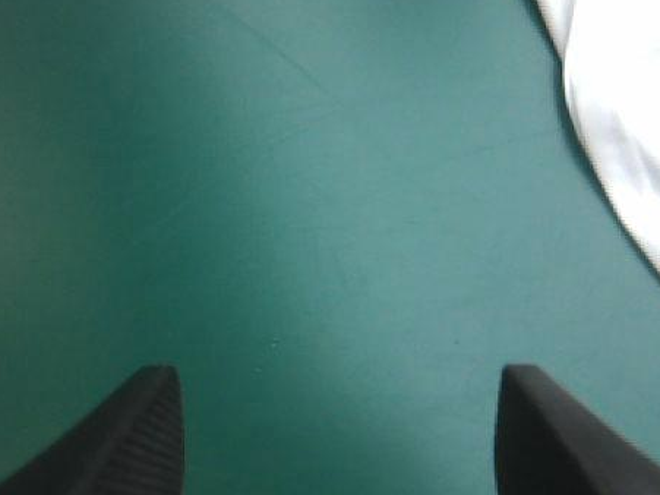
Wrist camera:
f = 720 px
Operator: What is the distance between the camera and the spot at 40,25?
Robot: 41.2 centimetres
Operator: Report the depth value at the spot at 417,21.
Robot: 39.6 centimetres
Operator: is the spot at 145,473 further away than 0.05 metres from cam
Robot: yes
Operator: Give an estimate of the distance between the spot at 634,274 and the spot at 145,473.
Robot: 30.6 centimetres
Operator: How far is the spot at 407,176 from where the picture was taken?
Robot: 37.3 centimetres
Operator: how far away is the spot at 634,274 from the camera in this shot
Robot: 35.2 centimetres
